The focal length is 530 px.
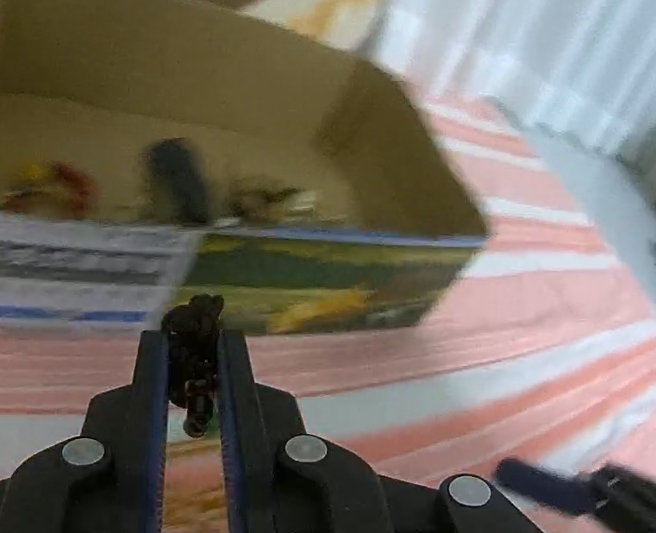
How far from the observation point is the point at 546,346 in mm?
428

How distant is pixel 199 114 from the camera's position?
38.2cm

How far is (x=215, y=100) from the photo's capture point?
0.377m

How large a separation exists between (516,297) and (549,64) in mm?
574

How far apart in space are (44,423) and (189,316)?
0.118 m

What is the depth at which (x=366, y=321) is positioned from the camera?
0.315 meters

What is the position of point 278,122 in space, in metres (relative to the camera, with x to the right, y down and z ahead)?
(-0.038, -0.117, 0.420)

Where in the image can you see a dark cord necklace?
(195, 360)

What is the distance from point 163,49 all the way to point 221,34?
42mm

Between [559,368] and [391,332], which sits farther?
[559,368]

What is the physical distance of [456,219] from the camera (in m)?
0.334

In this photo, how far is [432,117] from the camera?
26.35 inches

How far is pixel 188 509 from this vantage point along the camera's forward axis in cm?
19.7

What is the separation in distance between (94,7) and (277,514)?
32.0 cm

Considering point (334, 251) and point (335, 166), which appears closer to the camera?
point (334, 251)

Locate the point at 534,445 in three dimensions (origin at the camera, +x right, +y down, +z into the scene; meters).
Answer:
(0.149, 0.123, 0.337)

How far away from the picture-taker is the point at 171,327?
122 millimetres

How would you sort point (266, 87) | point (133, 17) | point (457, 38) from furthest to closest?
1. point (457, 38)
2. point (266, 87)
3. point (133, 17)
